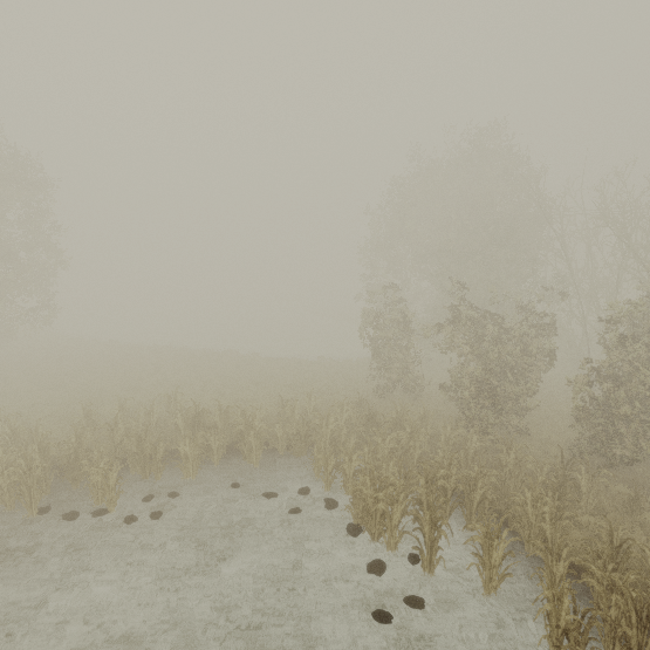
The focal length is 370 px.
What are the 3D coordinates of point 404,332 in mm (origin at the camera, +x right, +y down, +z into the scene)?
(3786, 385, 17887)

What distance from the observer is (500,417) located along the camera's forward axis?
1400 centimetres

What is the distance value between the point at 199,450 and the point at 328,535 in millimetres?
4939

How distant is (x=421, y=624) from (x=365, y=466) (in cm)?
461

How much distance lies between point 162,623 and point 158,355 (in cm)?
2343

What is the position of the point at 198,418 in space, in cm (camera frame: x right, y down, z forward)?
(-449, 336, 1312)

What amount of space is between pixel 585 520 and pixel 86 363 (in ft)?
92.1

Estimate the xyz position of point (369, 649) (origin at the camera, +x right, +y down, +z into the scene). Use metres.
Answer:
(0.80, 5.88, 6.55)

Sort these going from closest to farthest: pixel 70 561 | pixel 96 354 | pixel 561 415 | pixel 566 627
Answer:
pixel 566 627 < pixel 70 561 < pixel 561 415 < pixel 96 354

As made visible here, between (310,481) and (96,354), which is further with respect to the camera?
(96,354)

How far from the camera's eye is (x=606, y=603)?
6163 millimetres

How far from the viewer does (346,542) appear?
9191 millimetres

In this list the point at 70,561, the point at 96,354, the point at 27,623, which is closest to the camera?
the point at 27,623

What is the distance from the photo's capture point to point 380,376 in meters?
19.9

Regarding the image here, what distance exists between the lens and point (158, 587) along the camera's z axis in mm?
7687

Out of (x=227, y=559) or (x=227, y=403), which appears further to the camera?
(x=227, y=403)

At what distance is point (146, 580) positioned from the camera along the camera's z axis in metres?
7.85

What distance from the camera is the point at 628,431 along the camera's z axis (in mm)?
11407

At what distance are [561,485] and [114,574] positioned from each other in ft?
36.3

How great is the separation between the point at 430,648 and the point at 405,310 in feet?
41.3

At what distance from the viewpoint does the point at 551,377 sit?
79.2ft

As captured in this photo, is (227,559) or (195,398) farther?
(195,398)

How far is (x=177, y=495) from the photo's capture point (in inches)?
420
